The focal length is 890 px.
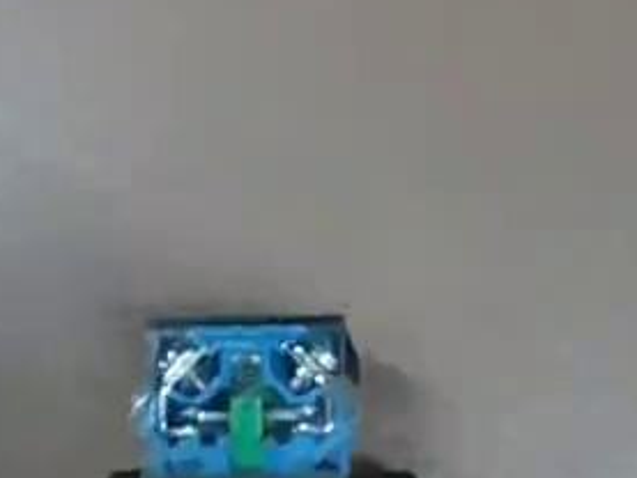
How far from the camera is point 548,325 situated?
0.170 m

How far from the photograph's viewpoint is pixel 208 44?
7.32 inches

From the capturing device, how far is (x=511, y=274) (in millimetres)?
172

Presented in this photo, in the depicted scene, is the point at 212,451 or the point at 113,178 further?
the point at 113,178

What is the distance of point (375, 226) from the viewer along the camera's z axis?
0.176 meters

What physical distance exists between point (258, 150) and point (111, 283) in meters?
0.040

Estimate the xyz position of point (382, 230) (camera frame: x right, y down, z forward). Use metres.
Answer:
(0.013, -0.002, 0.176)

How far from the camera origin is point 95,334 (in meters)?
0.175

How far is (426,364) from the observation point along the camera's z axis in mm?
170

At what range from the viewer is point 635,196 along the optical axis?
0.174 m

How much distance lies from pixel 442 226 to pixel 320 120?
0.033 metres

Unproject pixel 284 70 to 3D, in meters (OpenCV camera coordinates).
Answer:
(-0.007, -0.035, 0.184)

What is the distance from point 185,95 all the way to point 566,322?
89 mm

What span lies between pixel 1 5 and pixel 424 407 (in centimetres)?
12.3

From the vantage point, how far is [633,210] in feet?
0.568

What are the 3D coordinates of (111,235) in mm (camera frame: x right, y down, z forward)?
(-41, -1, 179)

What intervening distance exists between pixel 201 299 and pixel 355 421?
5.2 centimetres

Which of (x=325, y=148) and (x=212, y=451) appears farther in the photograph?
(x=325, y=148)

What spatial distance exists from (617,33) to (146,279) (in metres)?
0.108

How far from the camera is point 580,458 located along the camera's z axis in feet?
0.540
